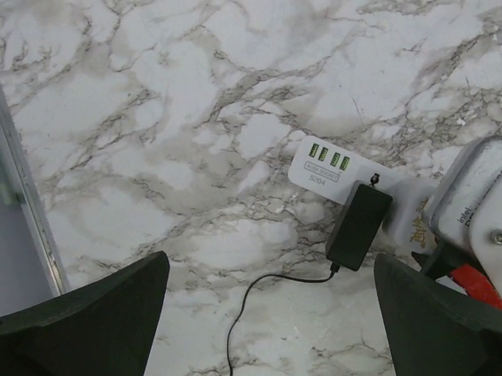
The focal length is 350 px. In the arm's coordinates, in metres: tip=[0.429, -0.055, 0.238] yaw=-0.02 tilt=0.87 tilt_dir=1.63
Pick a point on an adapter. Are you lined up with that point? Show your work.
Adapter: at (359, 225)
Where the gripper would land if lowered straight down: (300, 232)
Error right in the picture ≈ 0.053 m
Error up in the picture ≈ 0.009 m
Picture right, in the arm's axes = (cos(yaw), sin(yaw)) = (cos(-0.02), sin(-0.02)) = (1.000, -0.020)
Picture up, in the arm's axes = (-sin(yaw), cos(yaw)) = (0.020, 1.000)
Move = error right · picture right + error up · picture up = 0.053 · (1.000, -0.020) + 0.009 · (0.020, 1.000) = (0.053, 0.008) m
Target = tip + move = (0.429, -0.055) + (0.053, 0.008) = (0.482, -0.047) m
Distance to move = √(0.053² + 0.008²) = 0.054 m
Lined up (within 0.02 m)? 0.054 ≥ 0.02, so no
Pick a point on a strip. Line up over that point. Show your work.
Strip: at (328, 163)
Where the gripper would land if lowered straight down: (300, 232)
Error right in the picture ≈ 0.029 m
Error up in the picture ≈ 0.068 m
Picture right, in the arm's axes = (cos(yaw), sin(yaw)) = (cos(-0.02), sin(-0.02)) = (1.000, -0.020)
Picture up, in the arm's axes = (-sin(yaw), cos(yaw)) = (0.020, 1.000)
Move = error right · picture right + error up · picture up = 0.029 · (1.000, -0.020) + 0.068 · (0.020, 1.000) = (0.030, 0.067) m
Target = tip + move = (0.429, -0.055) + (0.030, 0.067) = (0.459, 0.012) m
Distance to move = √(0.030² + 0.067²) = 0.073 m
Lined up to begin with (within 0.02 m)? 0.073 ≥ 0.02, so no
